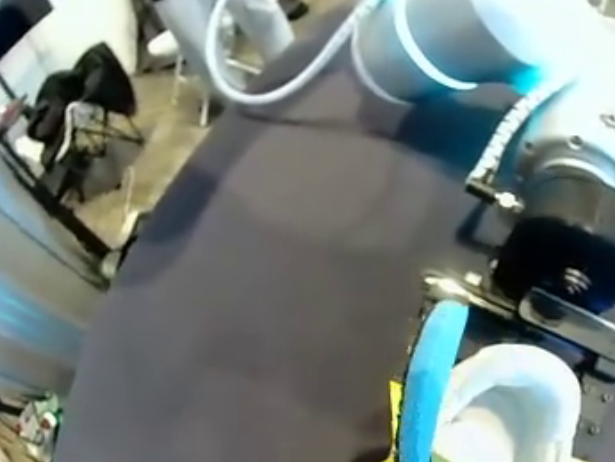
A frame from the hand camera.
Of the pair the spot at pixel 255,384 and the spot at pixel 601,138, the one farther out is the spot at pixel 255,384.
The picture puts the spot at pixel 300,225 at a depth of 12.2 inches.
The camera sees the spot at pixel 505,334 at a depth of 7.2 inches.
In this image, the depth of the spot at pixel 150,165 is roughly 70.0 inches.
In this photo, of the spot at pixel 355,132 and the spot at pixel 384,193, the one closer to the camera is the spot at pixel 384,193.
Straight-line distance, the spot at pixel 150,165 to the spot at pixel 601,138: 74.9 inches.
